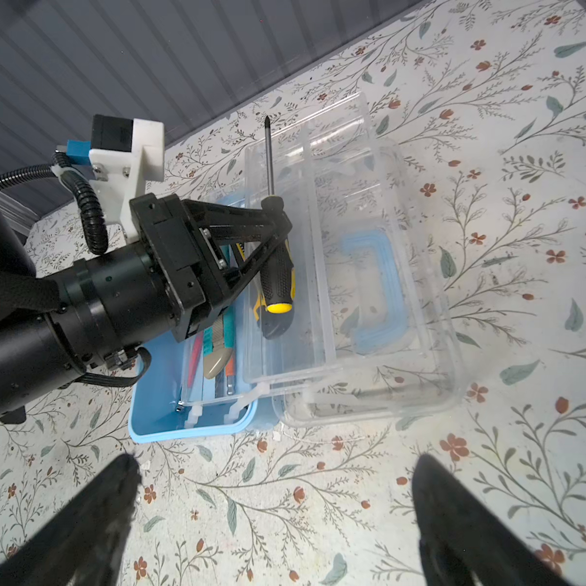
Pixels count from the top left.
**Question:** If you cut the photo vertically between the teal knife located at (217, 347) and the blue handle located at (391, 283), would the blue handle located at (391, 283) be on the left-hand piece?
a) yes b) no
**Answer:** b

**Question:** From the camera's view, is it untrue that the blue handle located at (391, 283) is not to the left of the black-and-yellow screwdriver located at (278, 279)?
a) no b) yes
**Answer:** a

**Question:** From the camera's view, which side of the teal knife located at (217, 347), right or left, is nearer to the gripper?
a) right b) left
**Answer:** a

